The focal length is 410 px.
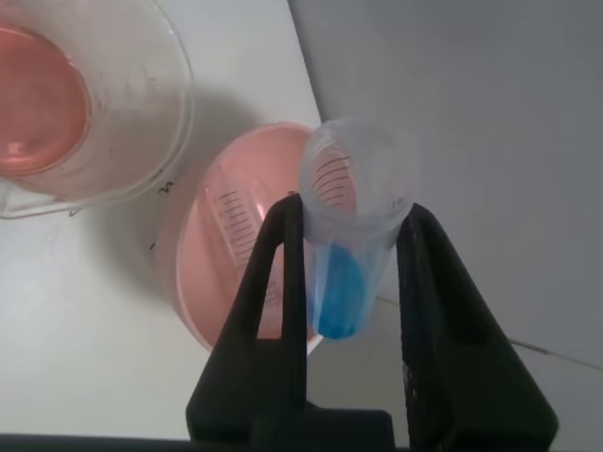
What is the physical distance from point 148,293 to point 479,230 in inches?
9.84

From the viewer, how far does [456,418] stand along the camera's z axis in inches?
2.53

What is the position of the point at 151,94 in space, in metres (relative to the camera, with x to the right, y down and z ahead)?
(-0.091, -0.080, 0.252)

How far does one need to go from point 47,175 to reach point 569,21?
287 mm

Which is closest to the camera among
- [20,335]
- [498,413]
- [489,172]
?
[498,413]

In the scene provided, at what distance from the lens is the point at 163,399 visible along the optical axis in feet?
0.947

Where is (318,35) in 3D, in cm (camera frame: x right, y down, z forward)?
(1.4, -14.8, 31.9)

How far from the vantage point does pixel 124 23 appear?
23.5 cm

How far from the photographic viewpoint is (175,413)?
0.298 meters

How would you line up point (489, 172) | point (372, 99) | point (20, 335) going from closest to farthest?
point (20, 335)
point (489, 172)
point (372, 99)

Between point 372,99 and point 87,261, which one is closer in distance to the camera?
point 87,261

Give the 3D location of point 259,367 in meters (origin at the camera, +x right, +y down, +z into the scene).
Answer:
(-0.008, 0.026, 0.075)

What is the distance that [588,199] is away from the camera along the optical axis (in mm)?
252

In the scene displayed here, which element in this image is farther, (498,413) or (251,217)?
(251,217)

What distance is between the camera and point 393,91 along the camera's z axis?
302mm

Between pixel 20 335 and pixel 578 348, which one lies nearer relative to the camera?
pixel 20 335

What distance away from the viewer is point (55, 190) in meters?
0.221

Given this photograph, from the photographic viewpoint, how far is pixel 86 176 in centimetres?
23.2

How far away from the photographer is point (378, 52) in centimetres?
29.4

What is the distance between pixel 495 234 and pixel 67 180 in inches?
11.53

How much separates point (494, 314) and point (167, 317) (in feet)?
0.904

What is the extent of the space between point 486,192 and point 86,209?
0.879 ft

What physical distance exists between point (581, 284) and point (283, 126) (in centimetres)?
24.3
